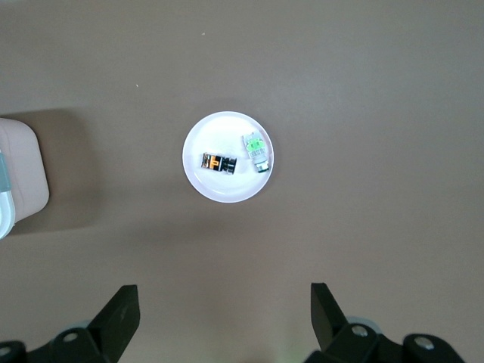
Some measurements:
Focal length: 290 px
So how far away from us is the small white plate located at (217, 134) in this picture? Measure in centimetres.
Maybe 59.4 centimetres.
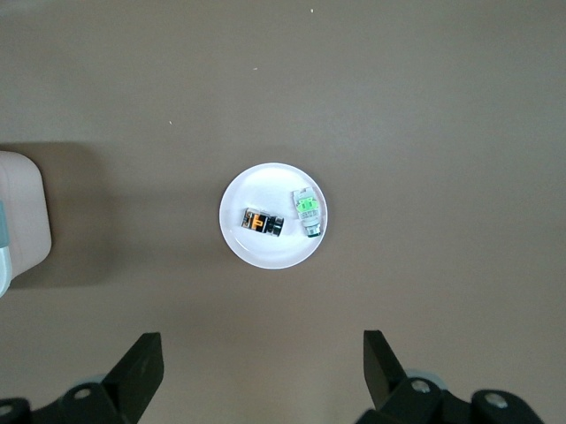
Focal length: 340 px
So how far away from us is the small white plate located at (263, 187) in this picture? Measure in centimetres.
Maybe 58.7 centimetres.
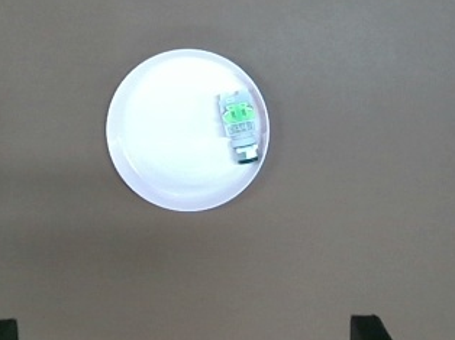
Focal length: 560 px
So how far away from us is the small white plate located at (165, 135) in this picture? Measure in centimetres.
Maybe 64.6 centimetres.
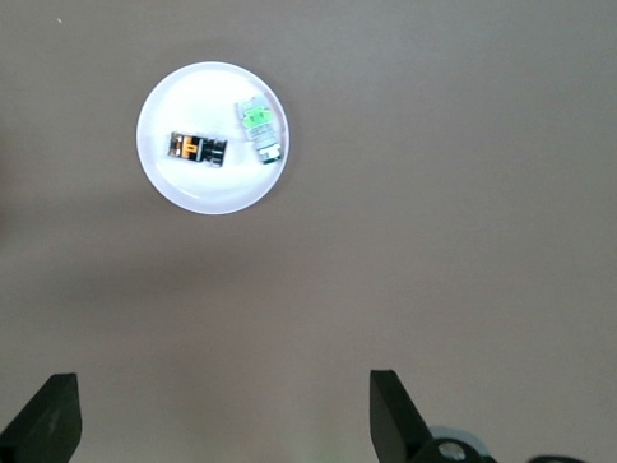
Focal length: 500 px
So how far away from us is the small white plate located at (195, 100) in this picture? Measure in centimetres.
Maybe 60.1 centimetres.
